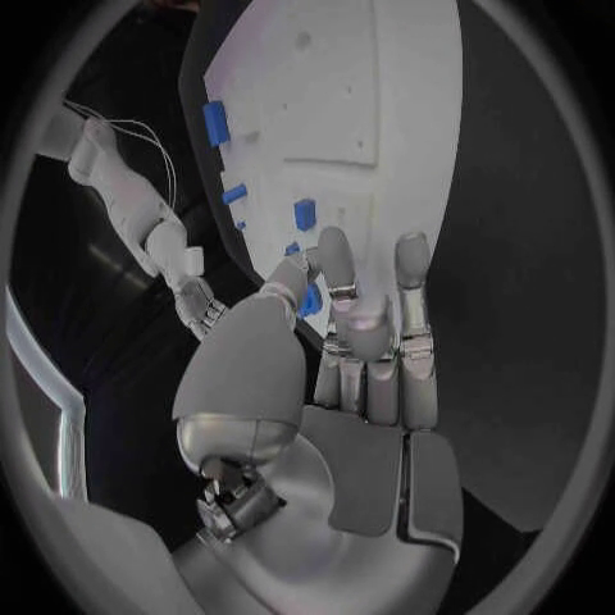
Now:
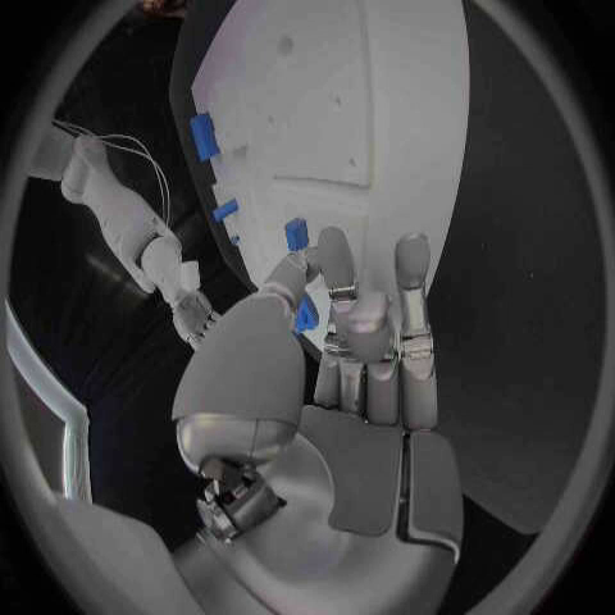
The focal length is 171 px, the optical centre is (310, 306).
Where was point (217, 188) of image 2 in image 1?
[225, 175]
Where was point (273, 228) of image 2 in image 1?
[281, 212]
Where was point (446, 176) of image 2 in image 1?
[445, 158]
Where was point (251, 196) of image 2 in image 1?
[260, 181]
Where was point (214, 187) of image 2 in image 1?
[222, 174]
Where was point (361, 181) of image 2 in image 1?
[368, 161]
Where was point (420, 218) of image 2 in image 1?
[422, 197]
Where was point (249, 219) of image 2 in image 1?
[256, 204]
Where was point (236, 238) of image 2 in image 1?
[242, 224]
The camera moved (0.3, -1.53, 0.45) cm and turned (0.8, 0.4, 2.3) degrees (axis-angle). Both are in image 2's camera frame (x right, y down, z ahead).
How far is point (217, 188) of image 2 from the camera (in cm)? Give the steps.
Match in image 1: (225, 175)
Lens distortion: too large to triangulate
Depth by eye ~ 27.8 cm
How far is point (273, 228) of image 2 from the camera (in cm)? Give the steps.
Match in image 1: (281, 212)
Lens distortion: too large to triangulate
Depth by eye ~ 20.5 cm
